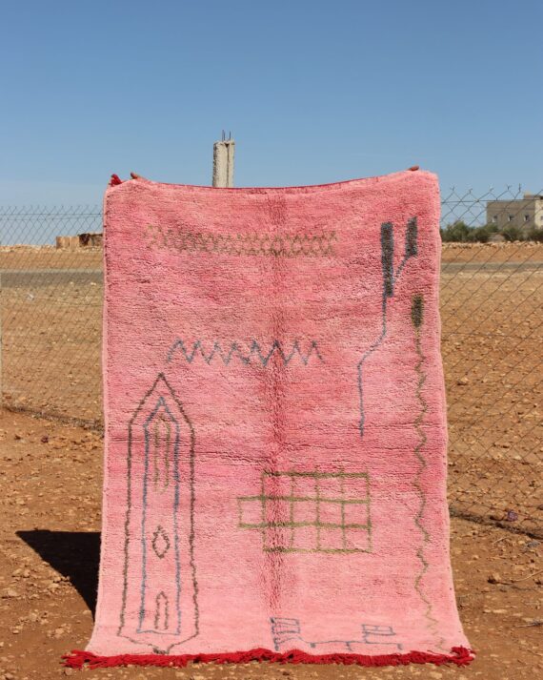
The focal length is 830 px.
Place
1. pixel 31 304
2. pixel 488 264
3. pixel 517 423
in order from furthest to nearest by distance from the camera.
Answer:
pixel 488 264 → pixel 31 304 → pixel 517 423

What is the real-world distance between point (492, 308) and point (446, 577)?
7.59 m

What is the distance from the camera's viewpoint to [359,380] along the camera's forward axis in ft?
10.6

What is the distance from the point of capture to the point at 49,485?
4984mm

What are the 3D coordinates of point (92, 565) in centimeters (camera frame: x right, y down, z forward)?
(-84, 106, 391)

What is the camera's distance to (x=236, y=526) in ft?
10.6

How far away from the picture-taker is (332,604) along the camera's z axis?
3193 millimetres

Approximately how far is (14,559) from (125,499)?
39.8 inches

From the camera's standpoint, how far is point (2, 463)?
5.37m

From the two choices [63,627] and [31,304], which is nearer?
[63,627]

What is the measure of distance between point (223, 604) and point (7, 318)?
28.4ft

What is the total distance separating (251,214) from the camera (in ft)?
10.8

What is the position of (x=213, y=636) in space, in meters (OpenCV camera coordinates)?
(-0.21, 1.10, 3.09)

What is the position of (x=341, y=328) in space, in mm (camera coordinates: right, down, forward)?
(273, -45, 3232)

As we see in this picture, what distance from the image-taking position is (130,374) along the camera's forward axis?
10.7ft

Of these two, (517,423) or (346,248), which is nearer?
(346,248)

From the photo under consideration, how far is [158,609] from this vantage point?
10.5ft

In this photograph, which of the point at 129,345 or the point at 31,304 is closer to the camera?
the point at 129,345

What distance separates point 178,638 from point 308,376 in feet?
3.60

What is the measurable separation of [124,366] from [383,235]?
1.14m

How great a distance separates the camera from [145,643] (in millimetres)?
3078

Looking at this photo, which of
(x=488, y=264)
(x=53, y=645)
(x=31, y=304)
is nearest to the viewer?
(x=53, y=645)

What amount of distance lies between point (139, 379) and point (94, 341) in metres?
6.37
